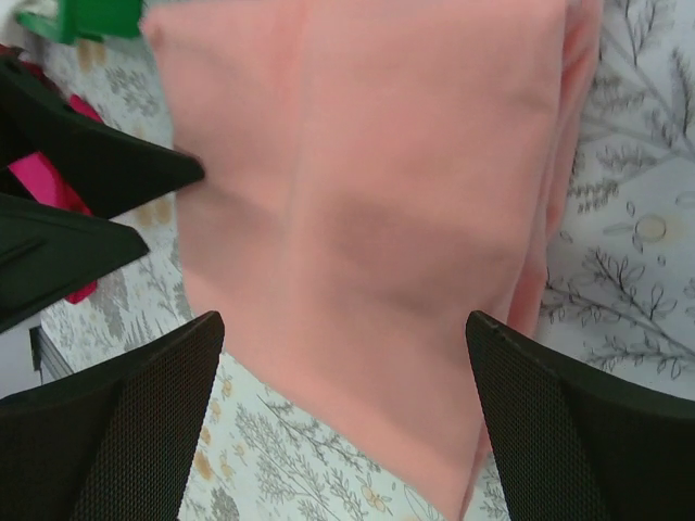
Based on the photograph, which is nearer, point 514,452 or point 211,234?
point 514,452

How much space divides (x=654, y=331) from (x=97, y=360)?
620 millimetres

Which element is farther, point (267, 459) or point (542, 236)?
point (267, 459)

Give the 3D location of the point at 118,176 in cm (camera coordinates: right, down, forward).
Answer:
(-13.2, -5.1, 24.4)

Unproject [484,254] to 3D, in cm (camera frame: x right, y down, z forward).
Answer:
(4.8, -0.4, 15.0)

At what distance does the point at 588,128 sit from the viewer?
15.6 cm

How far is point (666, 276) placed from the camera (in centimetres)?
14.8

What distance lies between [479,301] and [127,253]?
13.6cm

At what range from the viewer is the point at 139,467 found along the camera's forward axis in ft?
0.29

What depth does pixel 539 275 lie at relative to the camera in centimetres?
16.3

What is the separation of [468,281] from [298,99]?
0.12 metres

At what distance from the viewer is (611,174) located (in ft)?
0.50

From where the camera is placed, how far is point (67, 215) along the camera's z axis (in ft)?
0.52

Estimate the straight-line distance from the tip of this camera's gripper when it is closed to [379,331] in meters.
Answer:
0.04

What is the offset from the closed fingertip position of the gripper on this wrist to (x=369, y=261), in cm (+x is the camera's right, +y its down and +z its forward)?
(1.1, -2.1, 3.4)

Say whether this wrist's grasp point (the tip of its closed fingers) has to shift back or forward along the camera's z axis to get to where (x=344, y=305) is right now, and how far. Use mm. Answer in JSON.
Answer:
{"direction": "forward", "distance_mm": 48}

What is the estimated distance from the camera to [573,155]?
16.0 cm

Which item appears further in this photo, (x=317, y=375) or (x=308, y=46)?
(x=317, y=375)

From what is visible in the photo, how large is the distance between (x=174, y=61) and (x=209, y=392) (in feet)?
0.64

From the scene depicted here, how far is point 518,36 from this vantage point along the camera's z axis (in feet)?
0.42

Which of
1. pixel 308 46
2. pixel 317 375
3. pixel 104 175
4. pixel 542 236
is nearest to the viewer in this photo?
pixel 542 236

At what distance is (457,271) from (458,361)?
0.04 meters

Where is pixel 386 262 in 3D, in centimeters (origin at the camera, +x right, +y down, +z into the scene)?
(1.6, -0.1, 17.8)

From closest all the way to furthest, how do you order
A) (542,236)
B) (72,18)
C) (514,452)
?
1. (514,452)
2. (542,236)
3. (72,18)

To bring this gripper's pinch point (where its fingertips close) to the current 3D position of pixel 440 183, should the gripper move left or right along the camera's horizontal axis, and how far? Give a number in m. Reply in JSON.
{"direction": "right", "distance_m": 0.035}

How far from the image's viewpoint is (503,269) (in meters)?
0.15

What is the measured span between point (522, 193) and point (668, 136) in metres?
0.05
